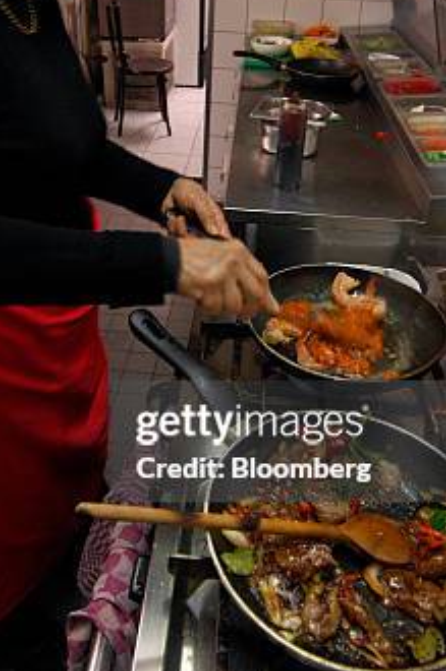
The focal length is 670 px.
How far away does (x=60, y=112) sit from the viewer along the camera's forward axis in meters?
1.03

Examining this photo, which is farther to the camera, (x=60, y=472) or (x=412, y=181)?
(x=412, y=181)

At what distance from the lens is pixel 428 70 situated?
2.38 meters

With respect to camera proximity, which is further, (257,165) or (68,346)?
(257,165)

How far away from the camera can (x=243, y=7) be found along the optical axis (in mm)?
3109

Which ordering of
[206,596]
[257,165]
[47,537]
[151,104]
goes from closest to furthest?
[206,596]
[47,537]
[257,165]
[151,104]

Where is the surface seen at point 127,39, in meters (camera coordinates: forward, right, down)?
(4.80, -0.72, -2.24)

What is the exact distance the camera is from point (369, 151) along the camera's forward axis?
2.08 metres

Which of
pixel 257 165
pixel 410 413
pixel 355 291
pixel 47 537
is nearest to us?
pixel 410 413

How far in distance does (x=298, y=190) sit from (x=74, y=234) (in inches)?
40.2

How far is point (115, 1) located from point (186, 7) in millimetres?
1154

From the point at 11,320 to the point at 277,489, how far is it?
56cm

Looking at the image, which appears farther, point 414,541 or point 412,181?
point 412,181

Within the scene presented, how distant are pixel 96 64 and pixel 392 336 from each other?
448cm

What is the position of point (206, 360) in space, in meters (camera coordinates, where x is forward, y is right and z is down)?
(1.14, -0.03, 0.04)

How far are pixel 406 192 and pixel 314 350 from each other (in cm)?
92

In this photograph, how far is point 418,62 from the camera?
8.13 feet

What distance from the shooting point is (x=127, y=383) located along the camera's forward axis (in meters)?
2.46

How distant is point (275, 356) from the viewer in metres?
1.01

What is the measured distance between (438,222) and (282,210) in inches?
15.0

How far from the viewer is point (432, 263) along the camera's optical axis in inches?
65.6

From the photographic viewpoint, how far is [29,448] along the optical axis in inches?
51.8

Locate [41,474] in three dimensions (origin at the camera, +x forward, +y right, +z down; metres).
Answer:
(1.38, -0.36, 0.27)
